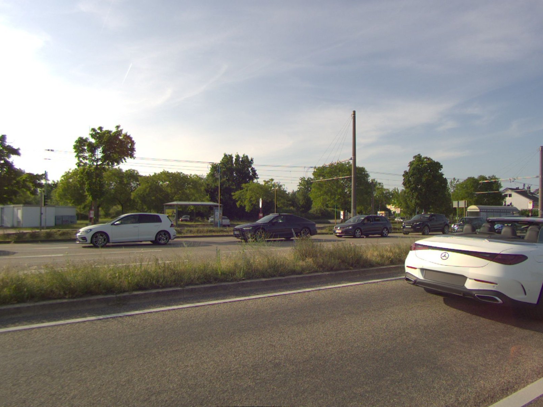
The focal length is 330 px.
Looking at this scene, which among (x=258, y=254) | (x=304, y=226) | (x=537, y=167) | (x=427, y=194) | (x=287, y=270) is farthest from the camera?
(x=537, y=167)

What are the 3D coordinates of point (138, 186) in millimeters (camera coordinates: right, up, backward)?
(-17525, 2154, -43407)

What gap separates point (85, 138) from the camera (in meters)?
20.0

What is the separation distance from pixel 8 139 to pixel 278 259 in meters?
21.8

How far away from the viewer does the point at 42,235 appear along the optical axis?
60.0ft

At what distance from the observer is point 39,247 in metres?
12.6

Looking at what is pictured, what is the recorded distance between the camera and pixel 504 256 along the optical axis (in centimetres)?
434

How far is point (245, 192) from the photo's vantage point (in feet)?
170

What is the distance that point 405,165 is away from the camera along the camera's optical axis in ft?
113

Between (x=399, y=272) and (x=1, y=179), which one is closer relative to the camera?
(x=399, y=272)

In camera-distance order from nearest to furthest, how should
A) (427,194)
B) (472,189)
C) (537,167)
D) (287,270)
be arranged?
1. (287,270)
2. (427,194)
3. (537,167)
4. (472,189)

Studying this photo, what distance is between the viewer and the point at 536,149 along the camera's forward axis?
50.3 meters

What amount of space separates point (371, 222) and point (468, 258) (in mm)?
18607

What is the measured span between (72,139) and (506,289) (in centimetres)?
2182

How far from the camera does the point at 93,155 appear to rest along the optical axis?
2006 cm

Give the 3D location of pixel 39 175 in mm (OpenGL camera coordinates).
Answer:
(-15989, 1855, -22356)

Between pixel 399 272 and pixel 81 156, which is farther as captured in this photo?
pixel 81 156

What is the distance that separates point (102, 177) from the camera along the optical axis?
20389mm

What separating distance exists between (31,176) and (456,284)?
26244 millimetres

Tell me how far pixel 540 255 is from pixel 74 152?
850 inches

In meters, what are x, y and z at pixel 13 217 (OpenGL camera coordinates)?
(-32.93, -1.68, -41.10)

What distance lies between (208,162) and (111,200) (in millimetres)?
27201

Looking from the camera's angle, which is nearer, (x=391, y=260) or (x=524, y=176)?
(x=391, y=260)
